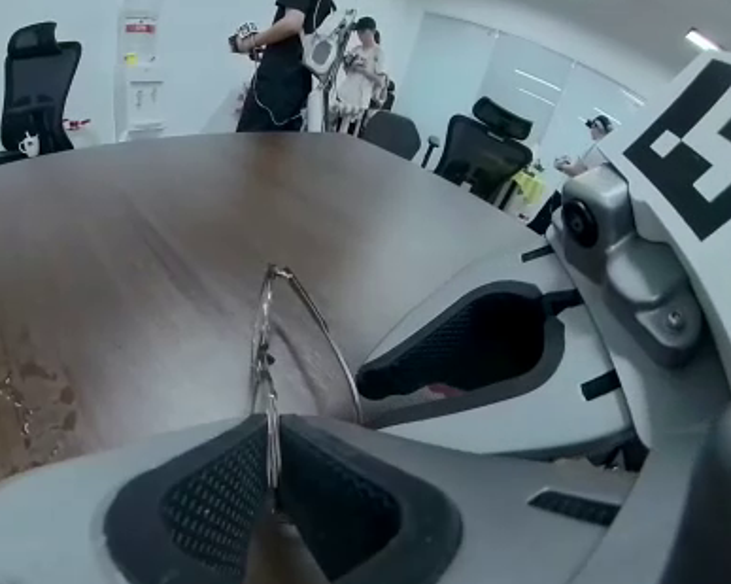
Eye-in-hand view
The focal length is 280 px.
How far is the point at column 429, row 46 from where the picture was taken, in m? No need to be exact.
3.6 metres
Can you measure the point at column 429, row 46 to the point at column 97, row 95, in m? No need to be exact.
4.5 metres
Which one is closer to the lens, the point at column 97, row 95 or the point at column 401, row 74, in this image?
the point at column 97, row 95
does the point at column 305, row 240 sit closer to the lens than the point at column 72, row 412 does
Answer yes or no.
no
